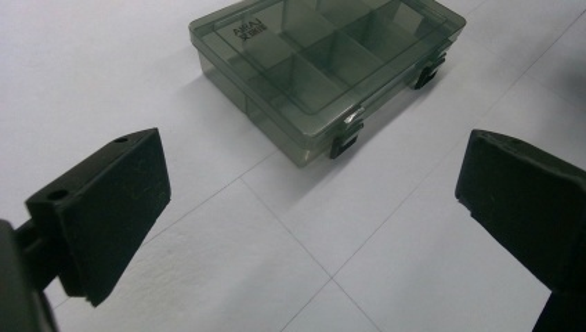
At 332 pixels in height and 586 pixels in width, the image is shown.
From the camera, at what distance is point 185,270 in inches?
7.12

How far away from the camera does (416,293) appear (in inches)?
7.48

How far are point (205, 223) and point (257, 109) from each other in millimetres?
87

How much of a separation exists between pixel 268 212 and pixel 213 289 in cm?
5.9

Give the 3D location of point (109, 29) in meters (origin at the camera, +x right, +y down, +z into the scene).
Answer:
(-0.169, -0.126, 0.274)

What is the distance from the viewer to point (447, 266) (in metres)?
0.202

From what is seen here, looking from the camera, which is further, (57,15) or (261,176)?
(57,15)

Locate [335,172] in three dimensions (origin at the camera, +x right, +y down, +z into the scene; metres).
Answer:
(0.032, 0.005, 0.227)

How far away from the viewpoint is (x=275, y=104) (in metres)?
0.197

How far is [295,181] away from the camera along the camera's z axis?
0.720 feet

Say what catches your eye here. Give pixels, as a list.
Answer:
- box [325,65]

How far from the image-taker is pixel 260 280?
0.183 meters

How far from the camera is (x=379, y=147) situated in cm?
24.3

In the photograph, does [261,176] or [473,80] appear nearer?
[261,176]

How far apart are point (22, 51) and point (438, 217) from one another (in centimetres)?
35.9

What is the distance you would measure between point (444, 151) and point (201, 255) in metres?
0.206

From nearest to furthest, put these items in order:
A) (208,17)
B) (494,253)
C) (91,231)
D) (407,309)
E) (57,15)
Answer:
(91,231) < (407,309) < (494,253) < (208,17) < (57,15)

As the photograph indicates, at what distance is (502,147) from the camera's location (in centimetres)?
7.6
